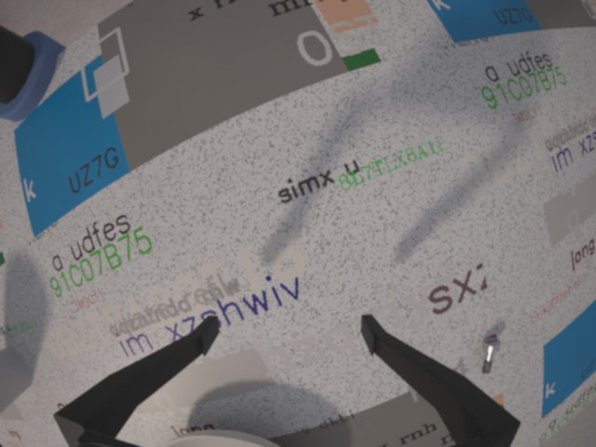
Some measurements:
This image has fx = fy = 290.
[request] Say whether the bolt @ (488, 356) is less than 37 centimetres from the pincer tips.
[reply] yes
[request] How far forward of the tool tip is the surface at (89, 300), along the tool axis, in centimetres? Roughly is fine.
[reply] ~4 centimetres
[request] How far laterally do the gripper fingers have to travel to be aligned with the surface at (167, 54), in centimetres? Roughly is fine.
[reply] left 9 centimetres
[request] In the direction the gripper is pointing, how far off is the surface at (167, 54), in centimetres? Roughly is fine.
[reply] ~4 centimetres
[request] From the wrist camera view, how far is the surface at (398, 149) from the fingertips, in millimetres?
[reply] ~125 millimetres
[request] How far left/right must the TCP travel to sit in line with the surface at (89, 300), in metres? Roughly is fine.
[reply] left 0.16 metres
